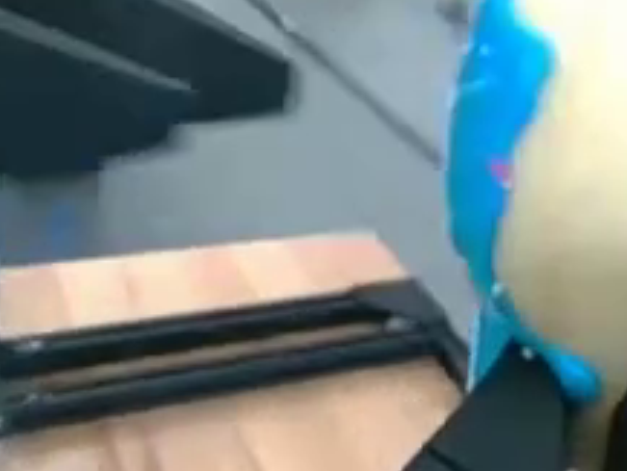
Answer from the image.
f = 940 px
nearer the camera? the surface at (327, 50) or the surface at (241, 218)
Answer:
surface at (241, 218)
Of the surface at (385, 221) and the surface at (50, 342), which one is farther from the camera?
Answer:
surface at (385, 221)
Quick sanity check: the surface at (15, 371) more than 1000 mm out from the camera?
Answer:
No.
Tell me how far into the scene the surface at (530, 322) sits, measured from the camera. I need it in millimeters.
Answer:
92
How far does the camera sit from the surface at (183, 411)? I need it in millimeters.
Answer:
631
